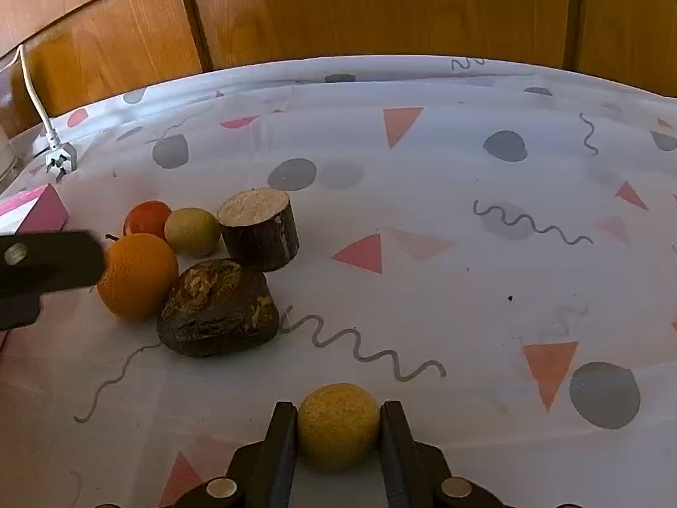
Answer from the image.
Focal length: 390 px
Q1. How much jaw opening does the yellow ball fruit at pixel (337, 426) require? Give it in centimetres. Reply in plain English.
A1. Side to side, the width of the yellow ball fruit at pixel (337, 426) is about 2.3 centimeters.

Q2. What's the distance to the yellow ball fruit at pixel (337, 426) from the camera position? Give it in centimetres. Reply in plain English.
A2. The yellow ball fruit at pixel (337, 426) has a depth from the camera of 10.5 centimeters.

